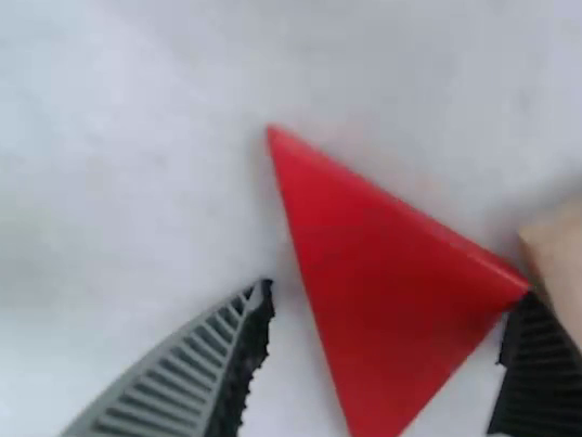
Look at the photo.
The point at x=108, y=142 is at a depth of 0.11 m.
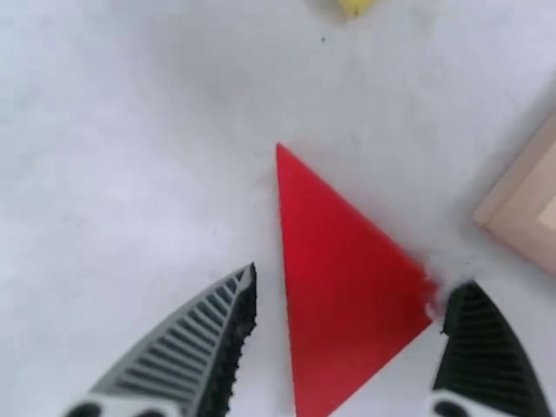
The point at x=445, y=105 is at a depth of 0.11 m.
